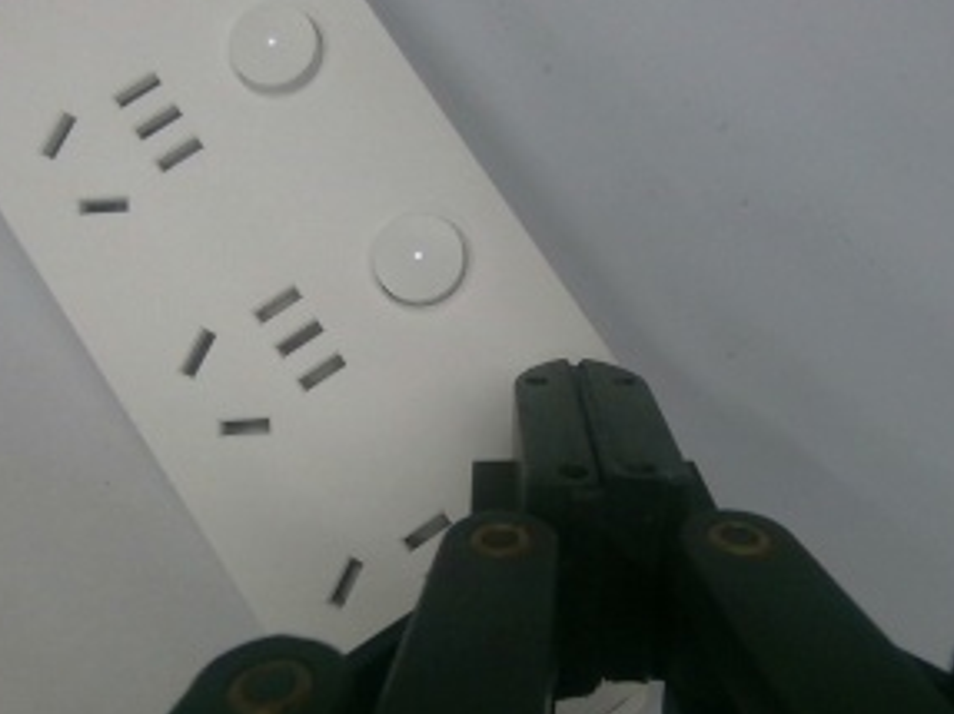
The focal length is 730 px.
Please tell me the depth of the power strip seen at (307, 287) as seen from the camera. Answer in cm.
About 11.1cm
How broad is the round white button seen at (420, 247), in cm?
About 1.4cm
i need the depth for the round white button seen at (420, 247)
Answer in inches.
About 4.3in
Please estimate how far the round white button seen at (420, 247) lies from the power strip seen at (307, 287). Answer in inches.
About 0.7in
